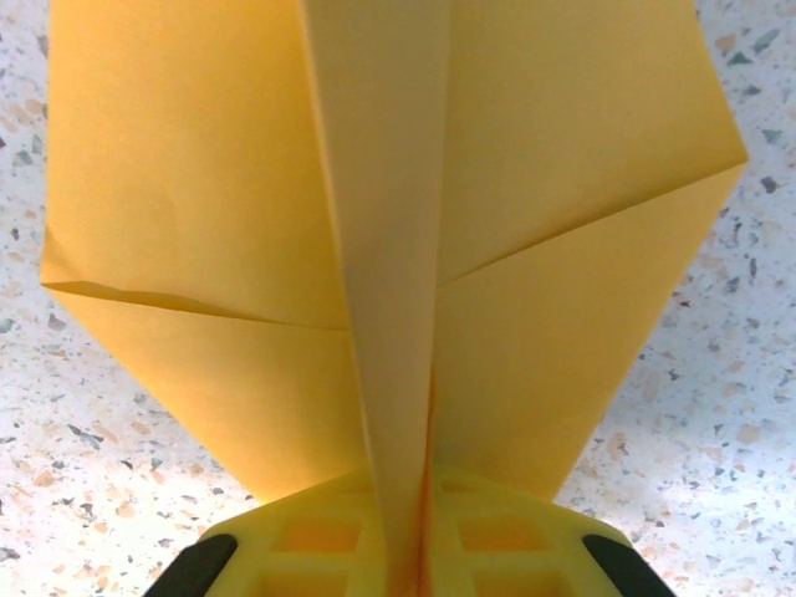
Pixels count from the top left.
**Question:** From fingertips to the orange-yellow paper plane near (x=398, y=212), what's the distance in millimetres? Number only.
**Answer:** 53

